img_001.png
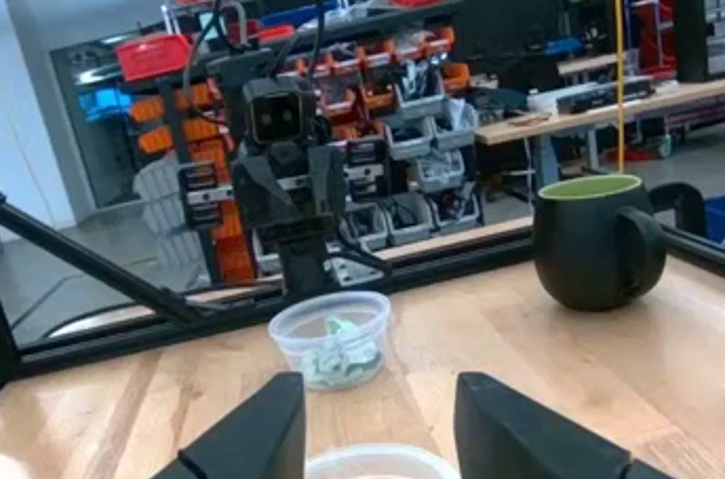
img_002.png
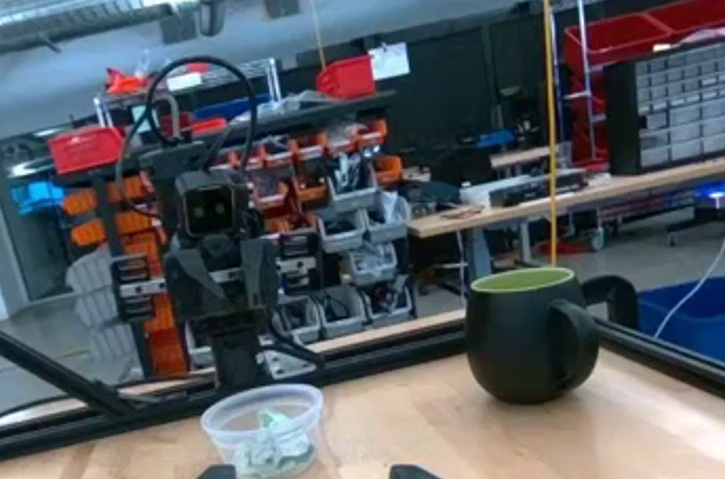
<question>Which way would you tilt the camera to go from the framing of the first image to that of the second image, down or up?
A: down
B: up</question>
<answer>B</answer>
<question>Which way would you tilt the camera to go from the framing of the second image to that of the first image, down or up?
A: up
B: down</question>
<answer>B</answer>
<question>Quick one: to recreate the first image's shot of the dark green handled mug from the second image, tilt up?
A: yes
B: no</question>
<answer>B</answer>
